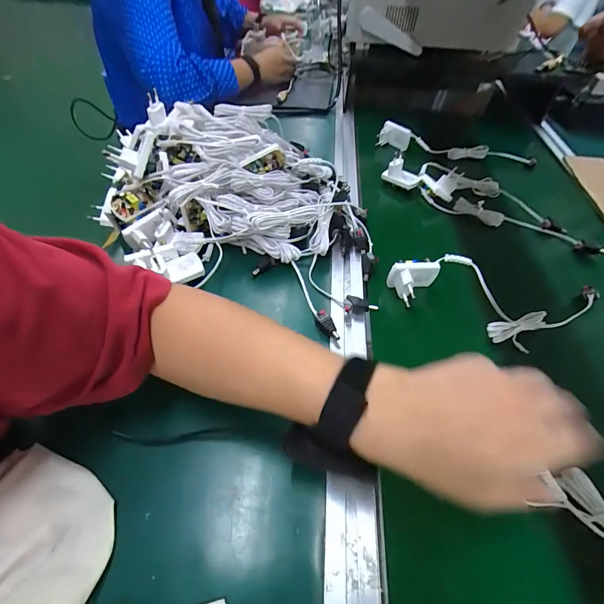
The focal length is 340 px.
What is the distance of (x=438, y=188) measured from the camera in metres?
0.548

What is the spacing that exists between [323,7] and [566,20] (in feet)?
3.670

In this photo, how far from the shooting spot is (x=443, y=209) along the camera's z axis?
56.8 cm

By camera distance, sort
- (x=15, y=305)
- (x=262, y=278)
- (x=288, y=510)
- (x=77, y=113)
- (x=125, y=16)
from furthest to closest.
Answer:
(x=77, y=113) > (x=125, y=16) > (x=262, y=278) > (x=288, y=510) > (x=15, y=305)

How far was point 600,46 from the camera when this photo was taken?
867 millimetres

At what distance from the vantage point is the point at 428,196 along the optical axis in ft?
1.867

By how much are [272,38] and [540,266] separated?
37.88 inches

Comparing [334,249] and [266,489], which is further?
[334,249]

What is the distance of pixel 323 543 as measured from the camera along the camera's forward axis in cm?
26.0

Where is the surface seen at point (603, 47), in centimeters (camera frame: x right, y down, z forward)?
(76.1, -64.2, 86.8)

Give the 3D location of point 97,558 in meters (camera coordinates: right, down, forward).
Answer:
(-0.141, 0.177, 0.237)

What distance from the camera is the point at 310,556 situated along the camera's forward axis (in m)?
0.255

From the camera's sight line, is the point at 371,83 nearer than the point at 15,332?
No

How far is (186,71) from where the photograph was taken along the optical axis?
2.272 ft

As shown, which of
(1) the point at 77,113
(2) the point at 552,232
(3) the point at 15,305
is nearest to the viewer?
(3) the point at 15,305

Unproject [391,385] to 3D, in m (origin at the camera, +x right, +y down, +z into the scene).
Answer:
(0.058, 0.053, 0.220)

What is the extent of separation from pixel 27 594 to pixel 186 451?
12.2 centimetres

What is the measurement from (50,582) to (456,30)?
1.250 metres

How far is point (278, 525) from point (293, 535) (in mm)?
13

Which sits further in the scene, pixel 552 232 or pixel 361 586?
pixel 552 232

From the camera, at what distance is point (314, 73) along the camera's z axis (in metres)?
0.916

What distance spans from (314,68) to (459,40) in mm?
410

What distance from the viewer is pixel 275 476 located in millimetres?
289
